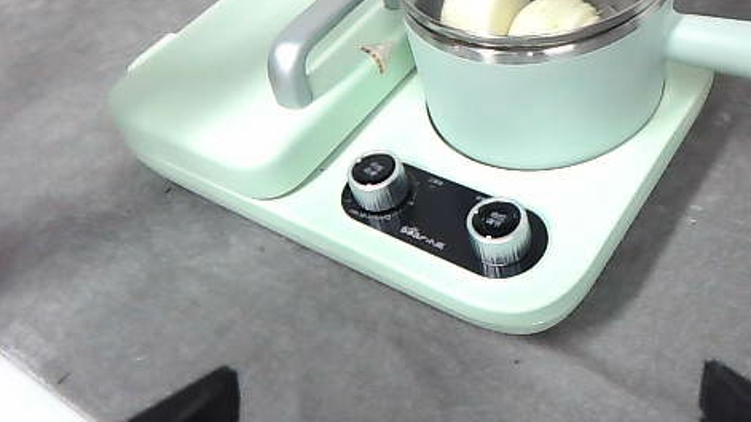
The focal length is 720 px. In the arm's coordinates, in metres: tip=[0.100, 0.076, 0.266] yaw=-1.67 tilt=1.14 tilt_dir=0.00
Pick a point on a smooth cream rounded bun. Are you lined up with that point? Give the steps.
Smooth cream rounded bun: pixel (483, 0)
Spot straight below the gripper: below the image
Gap right in the image ≈ -0.016 m
Gap up in the image ≈ 0.321 m
Image right, in the arm's axes = (cos(yaw), sin(yaw)) = (cos(-1.67), sin(-1.67)) = (-0.099, -0.995)
Image up, in the arm's axes = (-sin(yaw), cos(yaw)) = (0.995, -0.099)
Move = gap right × image right + gap up × image up = -0.016 × (-0.099, -0.995) + 0.321 × (0.995, -0.099) = (0.321, -0.016) m
Goal = tip + move = (0.100, 0.076) + (0.321, -0.016) = (0.421, 0.060) m
Length of the move = √(0.321² + (-0.016)²) = 0.321 m
Lined up (within 0.02 m)? 0.321 ≥ 0.02, so no
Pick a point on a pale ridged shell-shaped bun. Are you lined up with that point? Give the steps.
Pale ridged shell-shaped bun: pixel (555, 15)
Spot straight below the gripper: below the image
Gap right in the image ≈ 0.024 m
Gap up in the image ≈ 0.304 m
Image right, in the arm's axes = (cos(yaw), sin(yaw)) = (cos(-1.67), sin(-1.67)) = (-0.099, -0.995)
Image up, in the arm's axes = (-sin(yaw), cos(yaw)) = (0.995, -0.099)
Move = gap right × image right + gap up × image up = 0.024 × (-0.099, -0.995) + 0.304 × (0.995, -0.099) = (0.300, -0.054) m
Goal = tip + move = (0.100, 0.076) + (0.300, -0.054) = (0.400, 0.022) m
Length of the move = √(0.300² + (-0.054)²) = 0.305 m
Lined up (within 0.02 m)? 0.305 ≥ 0.02, so no
